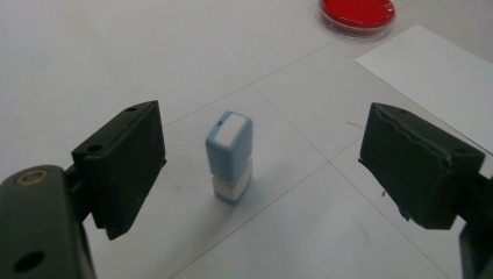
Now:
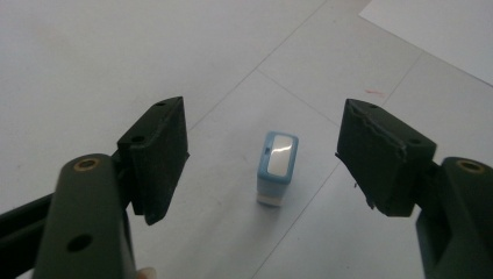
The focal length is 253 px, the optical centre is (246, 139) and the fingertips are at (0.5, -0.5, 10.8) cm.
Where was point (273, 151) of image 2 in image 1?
[224, 124]
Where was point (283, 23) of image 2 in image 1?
[285, 54]
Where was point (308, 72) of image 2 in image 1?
[297, 96]
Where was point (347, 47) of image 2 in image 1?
[338, 83]
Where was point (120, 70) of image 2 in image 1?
[132, 63]
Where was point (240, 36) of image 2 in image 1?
[243, 57]
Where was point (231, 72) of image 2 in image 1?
[227, 83]
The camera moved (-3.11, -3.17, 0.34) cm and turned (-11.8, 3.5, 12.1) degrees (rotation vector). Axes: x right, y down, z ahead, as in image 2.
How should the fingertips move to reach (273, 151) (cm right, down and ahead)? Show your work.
Match in image 1: (224, 124)
Lens distortion: small
With the camera's turn undone = (224, 124) rotated by (11.8, -3.5, -12.1) degrees = (199, 77)
Shift in x = 199 − 273 = -74 px
Pixels from centre = 199 − 246 = -47 px
Depth = (focal length × move right − pixels from centre × move ahead) ÷ shift = (253 × (-3.11) − (-47) × 0.34) ÷ (-74) = (-786.83 − (-15.98)) ÷ (-74) = -770.85 ÷ (-74) = 10.4 cm
Right of the camera = (x − centre x) × depth ÷ focal length = (273 − 246) × 10.4 ÷ 253 = 1.1 cm
Down from the camera = (y − centre y) × depth ÷ focal length = (151 − 139) × 10.4 ÷ 253 = 0.5 cm
Offset = (right, down, depth) − fingertips = (1.1, 0.5, 10.4) − (0.5, -0.5, 10.8) = (0.6, 1.0, -0.4) cm
Between the fingers? yes
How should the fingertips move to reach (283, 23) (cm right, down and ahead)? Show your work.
Match in image 1: (285, 54)
Lens distortion: small
With the camera's turn undone = (285, 54) rotated by (11.8, -3.5, -12.1) degrees = (246, -14)
Shift in x = 246 − 283 = -37 px
Pixels from centre = 246 − 246 = 0 px
Depth = (focal length × move right − pixels from centre × move ahead) ÷ shift = (253 × (-3.11) − 0 × 0.34) ÷ (-37) = (-786.83 − 0) ÷ (-37) = -786.83 ÷ (-37) = 21.3 cm
Right of the camera = (x − centre x) × depth ÷ focal length = (283 − 246) × 21.3 ÷ 253 = 3.1 cm
Down from the camera = (y − centre y) × depth ÷ focal length = (23 − 139) × 21.3 ÷ 253 = -9.8 cm
Offset = (right, down, depth) − fingertips = (3.1, -9.8, 21.3) − (0.5, -0.5, 10.8) = (2.6, -9.3, 10.5) cm
Between the fingers? no
